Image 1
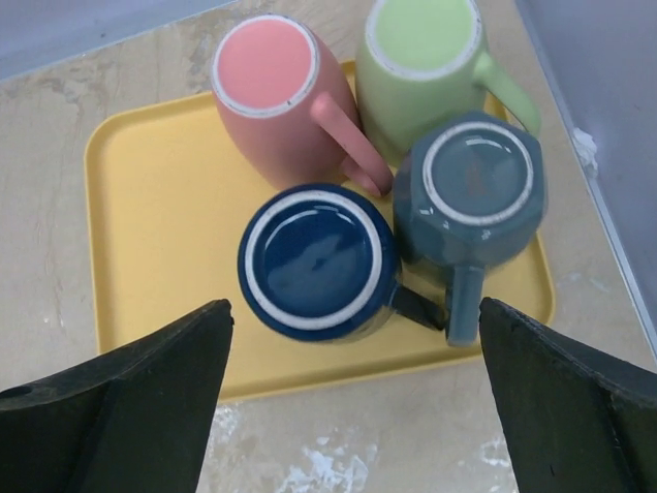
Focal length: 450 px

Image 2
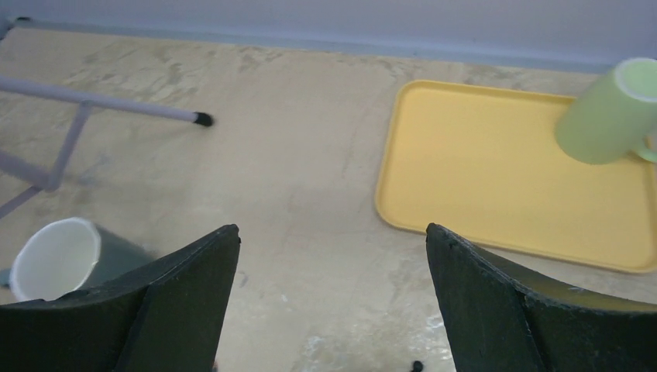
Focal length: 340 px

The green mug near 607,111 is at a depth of 34.1 centimeters.
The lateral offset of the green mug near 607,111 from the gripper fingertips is 28.3 centimeters to the right.
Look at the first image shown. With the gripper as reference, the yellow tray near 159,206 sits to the left.
